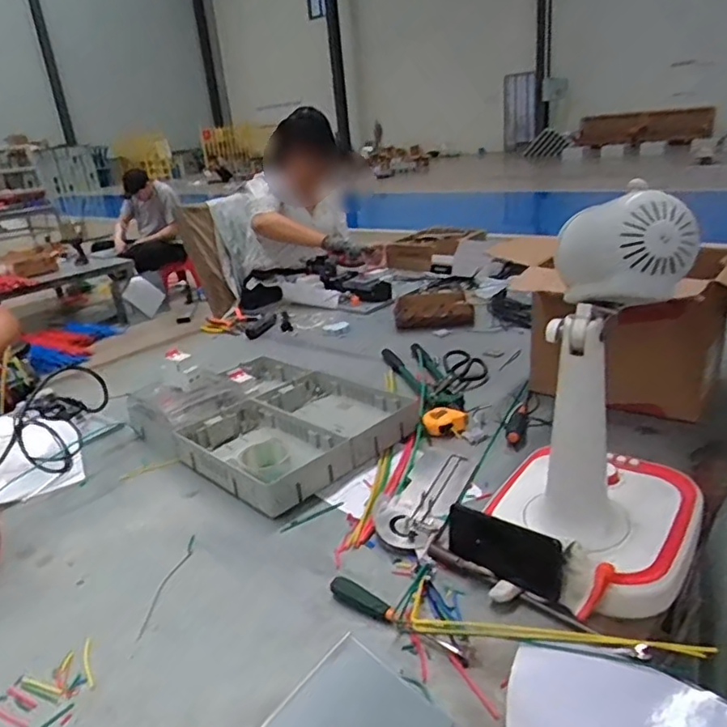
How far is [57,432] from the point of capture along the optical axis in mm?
1146

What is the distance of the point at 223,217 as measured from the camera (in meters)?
2.356

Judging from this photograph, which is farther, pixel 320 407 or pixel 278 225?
pixel 278 225

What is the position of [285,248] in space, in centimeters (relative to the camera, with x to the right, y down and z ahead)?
(-27.6, -40.8, 208.2)

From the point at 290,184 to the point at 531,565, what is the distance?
1659mm

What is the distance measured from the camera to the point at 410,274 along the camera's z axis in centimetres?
209.5

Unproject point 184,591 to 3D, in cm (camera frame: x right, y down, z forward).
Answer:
(-23.5, 29.9, 77.4)

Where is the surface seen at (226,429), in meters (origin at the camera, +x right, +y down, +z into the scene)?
(-0.264, 0.127, 1.131)

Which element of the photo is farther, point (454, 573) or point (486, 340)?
point (486, 340)

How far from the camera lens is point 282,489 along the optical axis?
0.912 metres

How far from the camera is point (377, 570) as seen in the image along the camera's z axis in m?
0.783

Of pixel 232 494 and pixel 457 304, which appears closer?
pixel 232 494

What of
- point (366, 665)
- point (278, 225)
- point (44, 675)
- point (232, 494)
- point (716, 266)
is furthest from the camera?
point (278, 225)

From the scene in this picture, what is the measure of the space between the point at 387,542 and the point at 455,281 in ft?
4.181

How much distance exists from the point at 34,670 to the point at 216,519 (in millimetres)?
295

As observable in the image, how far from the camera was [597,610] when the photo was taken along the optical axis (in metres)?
0.678

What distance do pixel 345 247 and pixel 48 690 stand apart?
5.085 feet

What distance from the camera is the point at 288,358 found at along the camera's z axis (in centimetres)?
164.1

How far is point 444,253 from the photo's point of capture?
2042 millimetres

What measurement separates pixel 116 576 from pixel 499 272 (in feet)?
4.804

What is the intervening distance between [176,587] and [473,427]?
57.4 centimetres

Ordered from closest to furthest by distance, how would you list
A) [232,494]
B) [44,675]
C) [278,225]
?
[44,675], [232,494], [278,225]

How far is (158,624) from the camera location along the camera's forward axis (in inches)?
28.60
